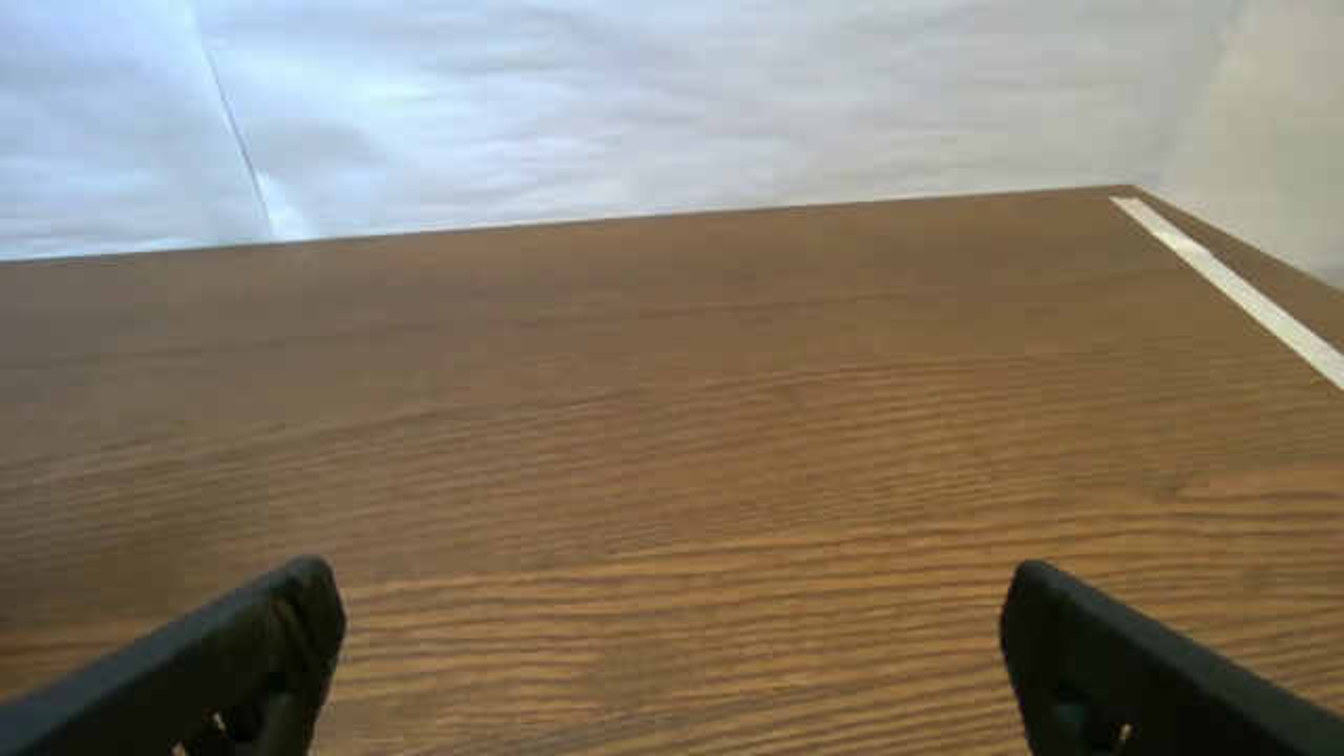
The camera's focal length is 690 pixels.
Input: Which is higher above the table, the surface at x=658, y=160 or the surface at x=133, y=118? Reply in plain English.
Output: It's the surface at x=133, y=118.
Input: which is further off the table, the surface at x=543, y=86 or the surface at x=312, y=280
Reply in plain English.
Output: The surface at x=543, y=86 is higher.
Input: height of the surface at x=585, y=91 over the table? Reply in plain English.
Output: It's 11 cm up.
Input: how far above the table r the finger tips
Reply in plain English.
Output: The tips are 16 cm up.
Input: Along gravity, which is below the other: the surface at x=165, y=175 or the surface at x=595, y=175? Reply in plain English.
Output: The surface at x=595, y=175 is lower.
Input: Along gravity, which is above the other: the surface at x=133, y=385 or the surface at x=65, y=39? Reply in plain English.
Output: The surface at x=65, y=39 is higher.
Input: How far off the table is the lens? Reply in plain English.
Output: It's 24 cm up.
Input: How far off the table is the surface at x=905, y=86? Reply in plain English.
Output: Its height is 10 cm.
